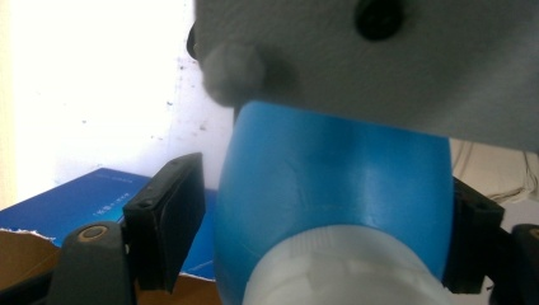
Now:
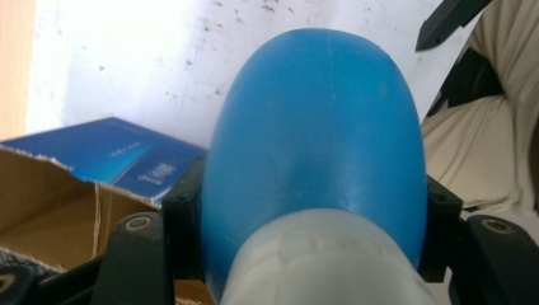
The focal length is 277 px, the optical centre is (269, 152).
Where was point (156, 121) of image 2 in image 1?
[146, 166]
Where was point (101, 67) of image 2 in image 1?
[83, 121]
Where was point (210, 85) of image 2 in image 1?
[194, 122]
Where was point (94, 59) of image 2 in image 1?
[76, 113]
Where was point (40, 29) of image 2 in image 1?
[19, 93]
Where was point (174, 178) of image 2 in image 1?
hidden
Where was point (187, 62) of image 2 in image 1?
[167, 103]
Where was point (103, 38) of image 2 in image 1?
[82, 92]
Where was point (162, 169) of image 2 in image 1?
hidden
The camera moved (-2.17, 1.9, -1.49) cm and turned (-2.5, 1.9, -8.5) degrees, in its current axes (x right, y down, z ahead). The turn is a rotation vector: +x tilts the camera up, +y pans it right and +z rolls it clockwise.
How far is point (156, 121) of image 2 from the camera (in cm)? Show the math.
In image 1: (146, 166)
Lens distortion: small
With the camera's turn undone = (146, 166) rotated by (2.5, -1.9, 8.5) degrees = (135, 135)
Parallax in x = 135 - 156 = -21 px
Pixels from centre = 135 - 269 = -134 px
Depth = (focal length · move right - pixels from centre · move ahead) / parallax = (277 · (-2.17) - (-134) · (-1.49)) / (-21) = (-601.09 - 199.66) / (-21) = -800.75 / (-21) = 38.1 cm
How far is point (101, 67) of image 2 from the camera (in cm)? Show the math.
In image 1: (83, 121)
Lens distortion: small
With the camera's turn undone = (83, 121) rotated by (2.5, -1.9, 8.5) degrees = (76, 79)
Parallax in x = 76 - 101 = -25 px
Pixels from centre = 76 - 269 = -193 px
Depth = (focal length · move right - pixels from centre · move ahead) / parallax = (277 · (-2.17) - (-193) · (-1.49)) / (-25) = (-601.09 - 287.57) / (-25) = -888.66 / (-25) = 35.5 cm
